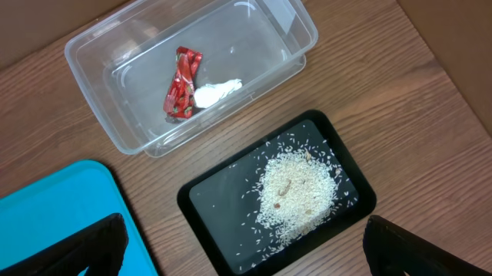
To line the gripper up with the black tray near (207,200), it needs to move 6.3 cm to the left.
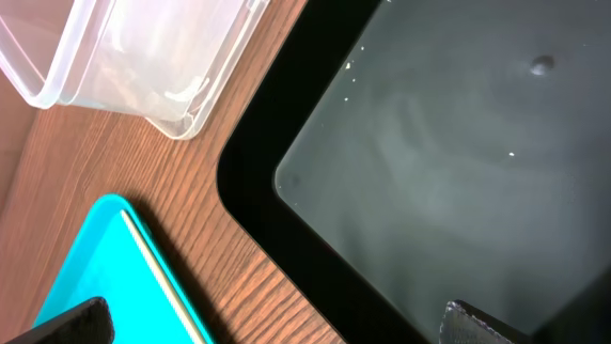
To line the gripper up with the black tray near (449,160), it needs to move 8.2 cm to the right.
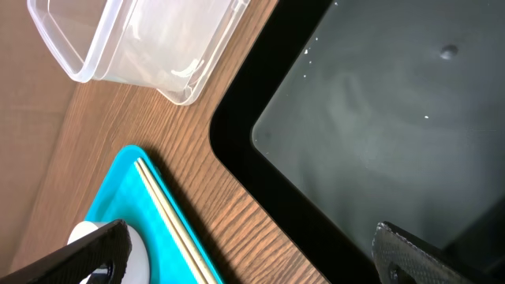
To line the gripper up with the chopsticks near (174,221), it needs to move 7.8 cm to the left.
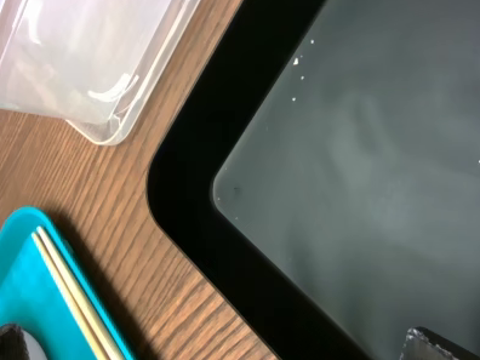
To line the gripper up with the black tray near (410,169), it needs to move 8.2 cm to the right.
